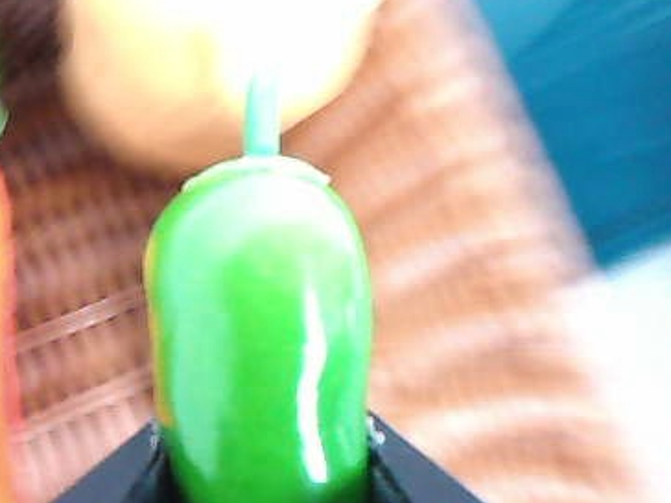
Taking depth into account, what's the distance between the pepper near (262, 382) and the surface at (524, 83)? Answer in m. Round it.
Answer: 0.21 meters
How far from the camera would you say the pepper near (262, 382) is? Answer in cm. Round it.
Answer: 10 centimeters
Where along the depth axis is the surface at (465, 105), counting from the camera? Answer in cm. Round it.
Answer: 21 centimeters
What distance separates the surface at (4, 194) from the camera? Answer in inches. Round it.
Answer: 9 inches
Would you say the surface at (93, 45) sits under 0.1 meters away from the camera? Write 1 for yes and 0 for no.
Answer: 0
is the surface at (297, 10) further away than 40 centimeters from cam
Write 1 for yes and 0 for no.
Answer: 0
